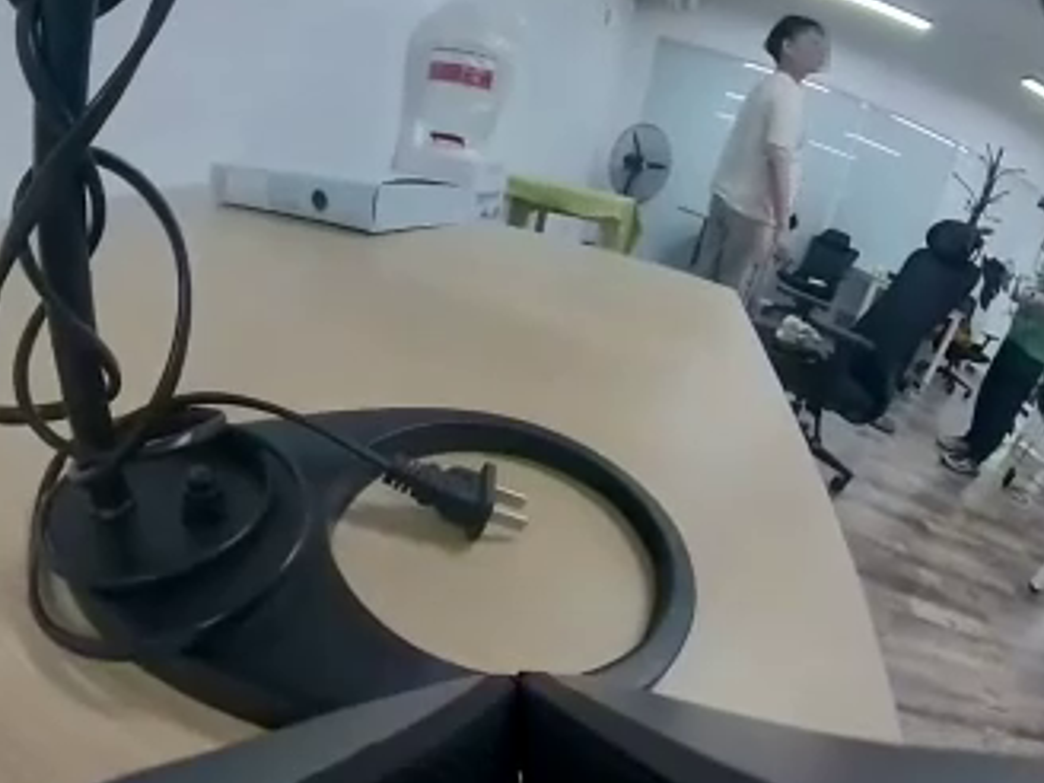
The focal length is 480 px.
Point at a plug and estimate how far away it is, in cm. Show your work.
Location: (456, 494)
Opposite edges: (424, 463), (522, 528)
Size in pixels = sqrt((522 - 424)**2 + (528 - 463)**2) = 118 px
Physical size ~ 4.3 cm
Distance from the camera = focal length * physical size / size in pixels = 480 * 4.3 / 118 = 17.5 cm
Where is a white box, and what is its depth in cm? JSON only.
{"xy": [358, 205], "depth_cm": 53.9}
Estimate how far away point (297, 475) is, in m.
0.14
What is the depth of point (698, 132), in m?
4.11
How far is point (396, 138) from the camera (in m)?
1.37
